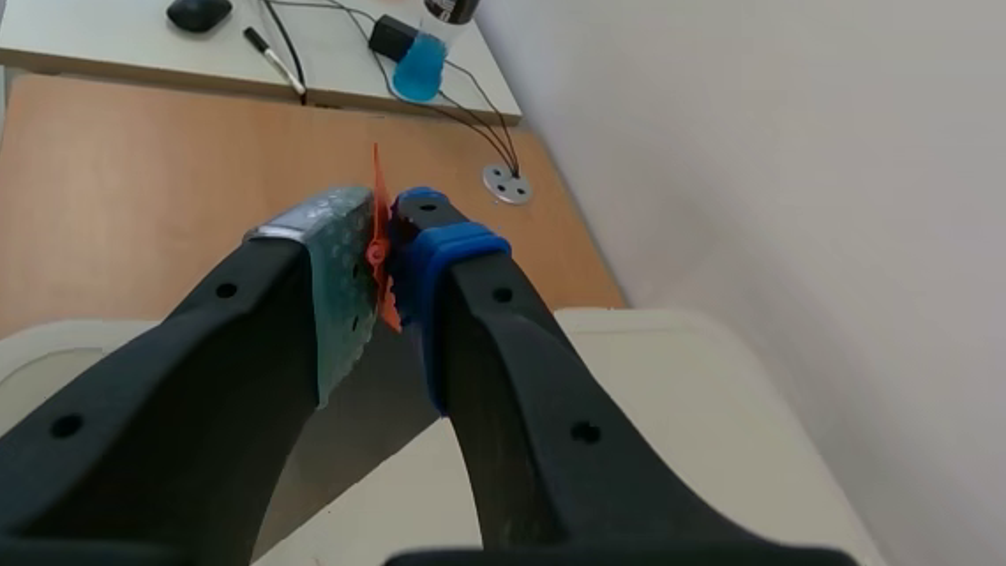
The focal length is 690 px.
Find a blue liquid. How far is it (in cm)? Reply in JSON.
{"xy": [419, 69], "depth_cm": 96.6}
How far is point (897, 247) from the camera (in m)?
0.589
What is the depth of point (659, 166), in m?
0.839
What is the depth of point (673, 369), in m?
0.498
